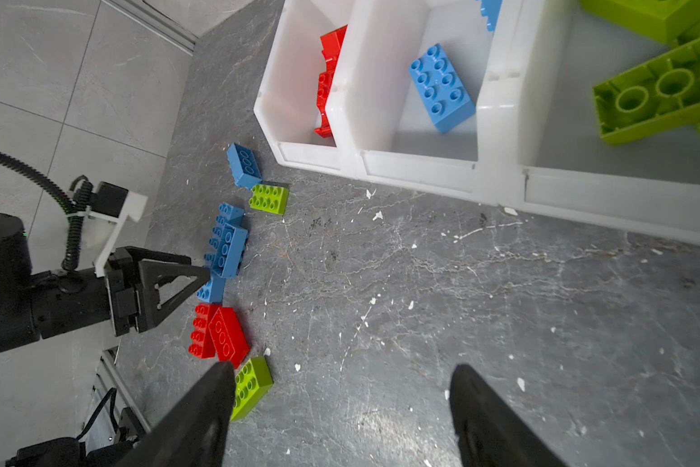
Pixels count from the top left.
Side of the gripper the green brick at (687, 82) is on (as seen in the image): right
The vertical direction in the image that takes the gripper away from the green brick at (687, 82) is down.
